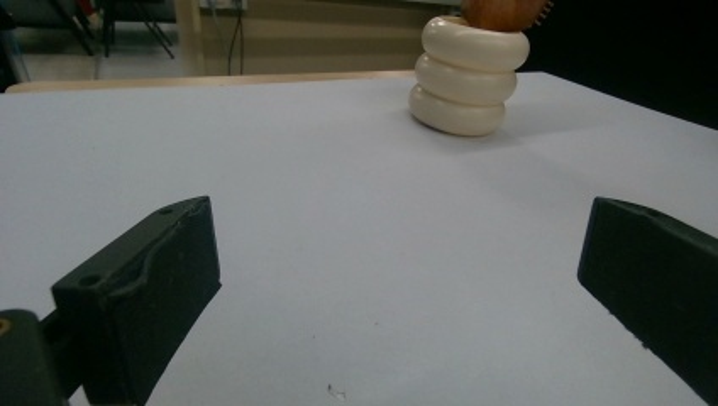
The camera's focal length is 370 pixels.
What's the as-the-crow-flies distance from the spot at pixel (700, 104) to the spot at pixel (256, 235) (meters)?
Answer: Around 0.804 m, point to point.
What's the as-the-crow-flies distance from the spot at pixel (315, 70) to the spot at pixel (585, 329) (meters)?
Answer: Around 1.679 m, point to point.
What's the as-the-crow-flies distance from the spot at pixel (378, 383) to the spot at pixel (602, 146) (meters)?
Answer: Around 0.395 m, point to point.
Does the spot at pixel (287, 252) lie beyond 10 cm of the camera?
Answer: yes
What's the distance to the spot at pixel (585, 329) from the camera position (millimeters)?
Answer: Around 185 mm.
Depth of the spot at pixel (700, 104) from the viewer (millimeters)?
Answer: Its depth is about 638 mm.
